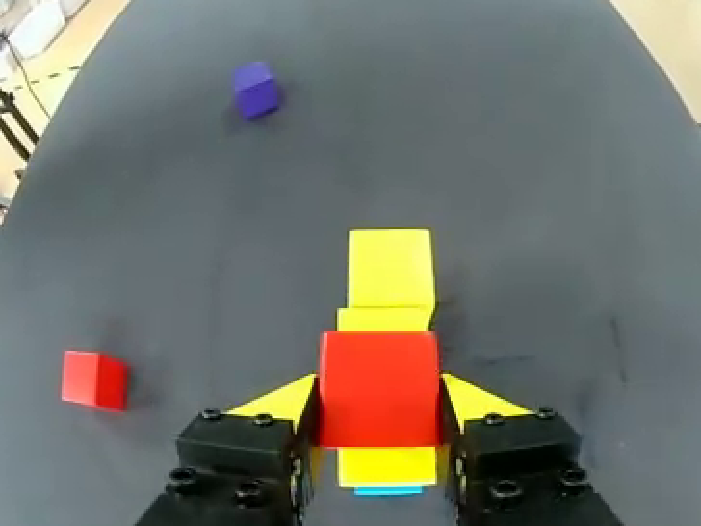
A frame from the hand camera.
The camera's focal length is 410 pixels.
Prompt: how far away is the red cube at (376, 380) from the camera in this shot
In mm, please. Number only.
Response: 105

Prompt: Which of the two, the spot at (684, 176) or the spot at (455, 39), is further from the camera?
Response: spot at (455, 39)

Prompt: Which one is deeper in the image, the spot at (91, 222) or the spot at (278, 27)?
Response: spot at (278, 27)

Prompt: Which one is less deep in the scene, the spot at (176, 0) or the spot at (663, 110)?
Response: spot at (663, 110)

